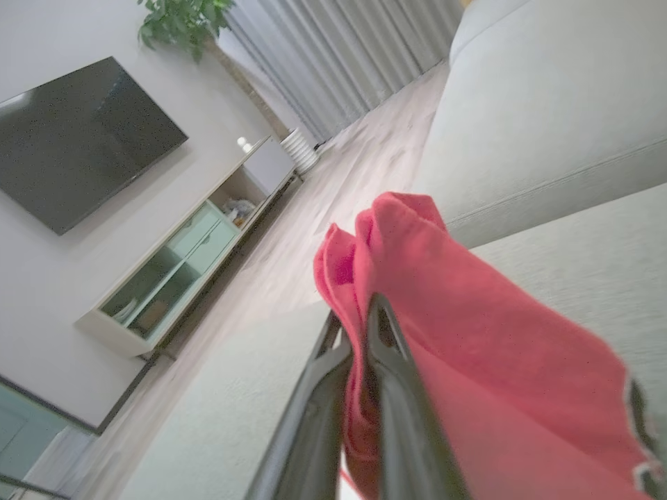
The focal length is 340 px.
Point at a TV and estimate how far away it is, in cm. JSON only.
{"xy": [64, 139], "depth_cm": 196.8}
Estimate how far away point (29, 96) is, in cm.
187.6
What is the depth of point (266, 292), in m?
1.773
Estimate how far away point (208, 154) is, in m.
2.780
